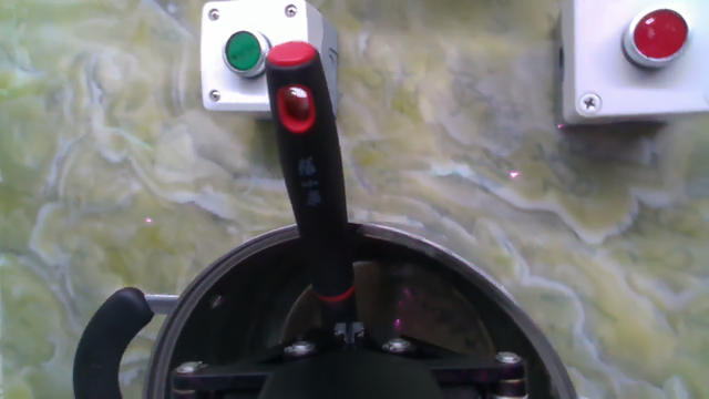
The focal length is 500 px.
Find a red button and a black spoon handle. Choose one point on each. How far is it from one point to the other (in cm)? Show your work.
Red button: at (660, 33), depth ≈ 24.5 cm
Black spoon handle: at (301, 106), depth ≈ 18.4 cm
Offset across the image ≈ 17.4 cm
Depth offset = 24.5 − 18.4 = 6.1 cm
Straight-line distance = √(offset across the image² + depth offset²) = √(17.4² + 6.1²) = 18.4 cm
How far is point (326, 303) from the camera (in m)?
0.256
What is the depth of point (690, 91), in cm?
25.4
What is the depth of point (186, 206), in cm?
41.7
